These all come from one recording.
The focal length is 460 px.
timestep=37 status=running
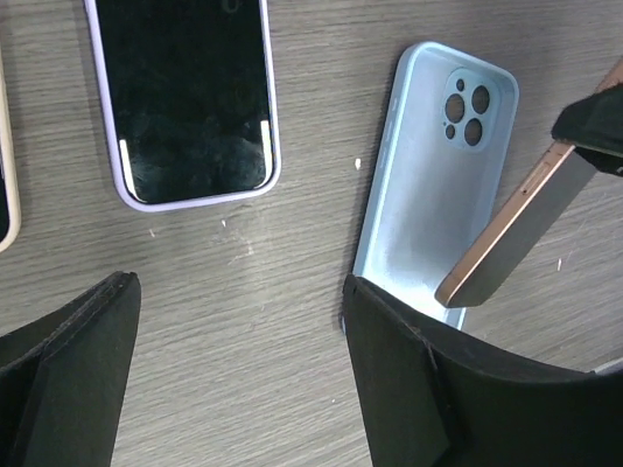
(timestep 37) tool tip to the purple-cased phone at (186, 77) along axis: 9 centimetres
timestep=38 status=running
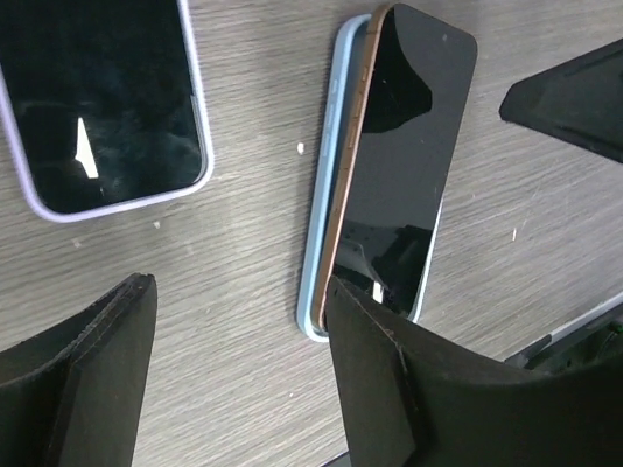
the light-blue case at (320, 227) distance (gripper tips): 9 centimetres
